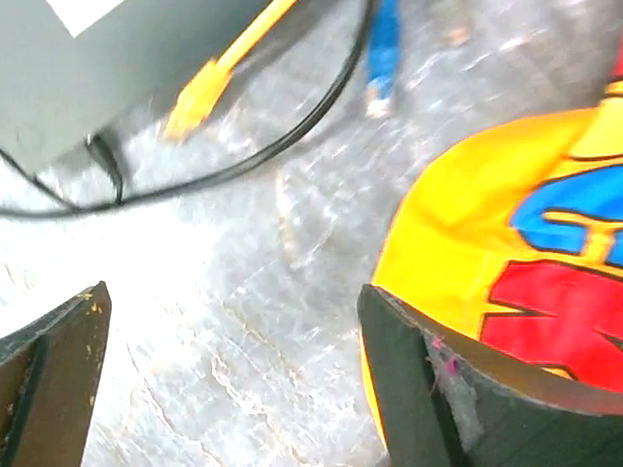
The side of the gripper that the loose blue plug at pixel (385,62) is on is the right.
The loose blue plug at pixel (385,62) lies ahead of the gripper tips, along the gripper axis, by 118mm.
